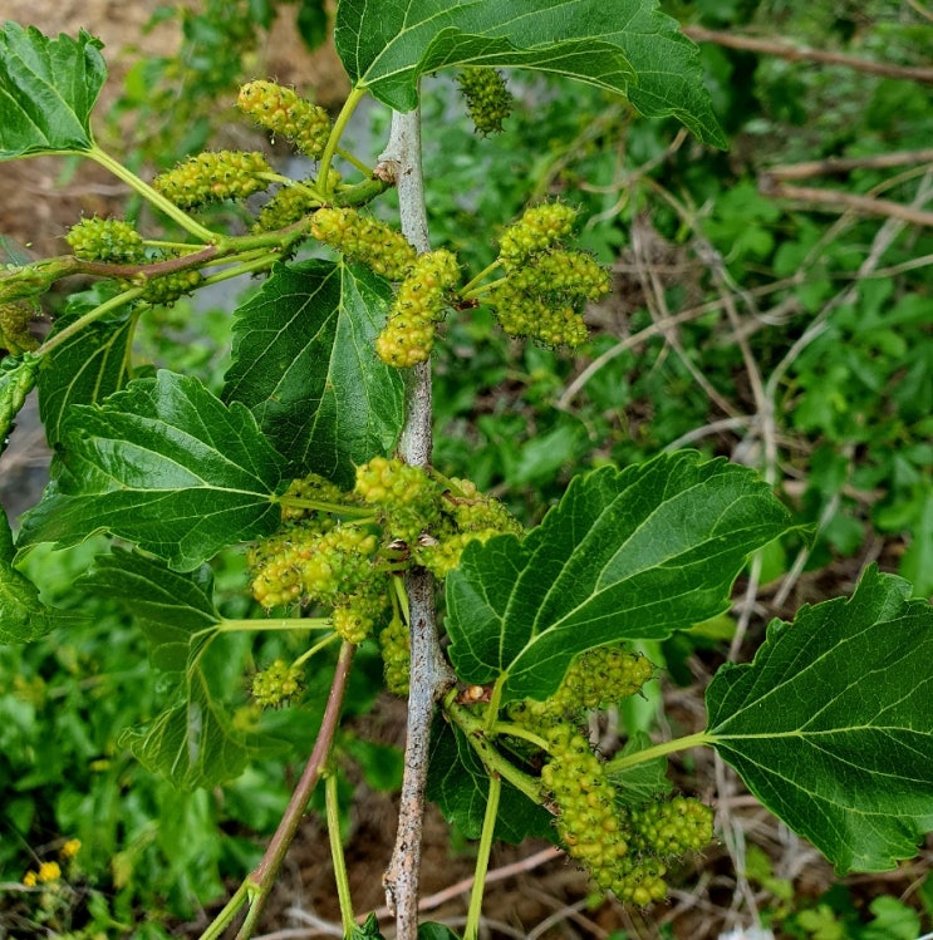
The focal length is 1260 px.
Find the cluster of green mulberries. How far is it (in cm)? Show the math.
Pixel: (615, 825)
Edge pixels: (546, 757), (666, 867)
Apparent span = √((666 - 546)² + (867 - 757)²) = 163 px
Physical span ≈ 2.9 cm
Distance = focal length · physical span / apparent span = 1260 · 2.9 / 163 = 22.4 cm
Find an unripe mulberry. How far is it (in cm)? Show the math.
Pixel: (214, 178)
Edge pixels: (153, 187), (271, 168)
Apparent span = √((271 - 153)² + (187 - 168)²) = 120 px
Physical span ≈ 2.3 cm
Distance = focal length · physical span / apparent span = 1260 · 2.3 / 120 = 24.1 cm
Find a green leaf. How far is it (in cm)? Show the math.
Pixel: (608, 569)
Edge pixels: (450, 649), (769, 488)
Apparent span = √((769 - 450)² + (649 - 488)²) = 357 px
Physical span ≈ 6.2 cm
Distance = focal length · physical span / apparent span = 1260 · 6.2 / 357 = 21.9 cm
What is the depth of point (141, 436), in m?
0.236
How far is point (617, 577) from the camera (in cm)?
21.9
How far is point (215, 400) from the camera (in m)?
0.233
